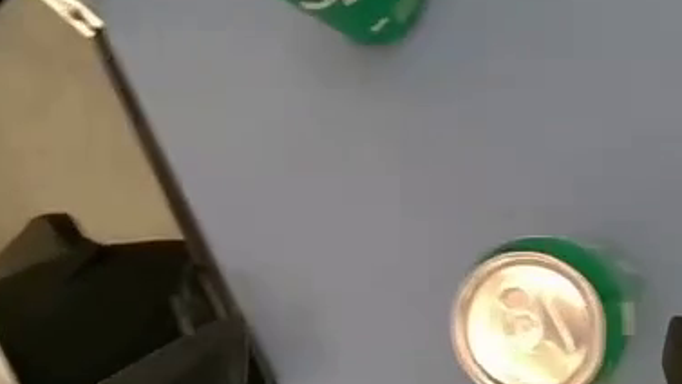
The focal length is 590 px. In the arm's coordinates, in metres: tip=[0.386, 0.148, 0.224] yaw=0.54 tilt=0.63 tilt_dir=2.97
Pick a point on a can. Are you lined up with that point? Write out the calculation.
Can: pixel (541, 310)
Where the gripper would land if it went straight down: (573, 312)
Error right in the image ~ -0.009 m
Error up in the image ~ 0.000 m
Image right, in the arm's axes = (cos(yaw), sin(yaw)) = (cos(0.54), sin(0.54)) = (0.858, 0.514)
Image up, in the arm's axes = (-sin(yaw), cos(yaw)) = (-0.514, 0.858)
Move = error right * image right + error up * image up = -0.009 * (0.858, 0.514) + 0.000 * (-0.514, 0.858) = (-0.008, -0.005) m
Goal = tip + move = (0.386, 0.148) + (-0.008, -0.005) = (0.378, 0.143) m
Length of the move = sqrt((-0.008)**2 + (-0.005)**2) = 0.009 m
Lined up (within 0.02 m)? 0.009 < 0.02, so yes
